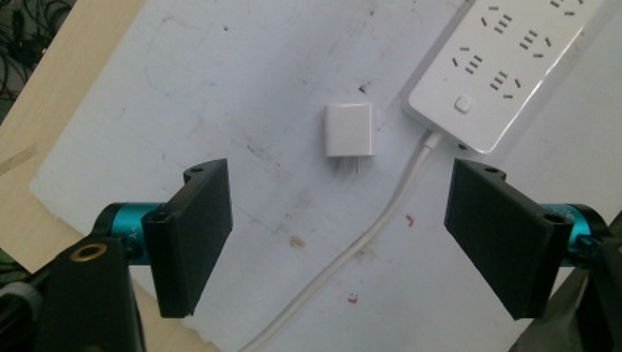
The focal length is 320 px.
Prompt: To crop this photo so the white charger block at (351, 121) is cut out but the power strip at (511, 40) stays in, which side should be trimmed: right or left?
1: left 2: right
Response: 1

Prompt: Shove the power strip at (511, 40) away from the white charger block at (351, 121): does it go right or left in this picture?
1: right 2: left
Response: 1

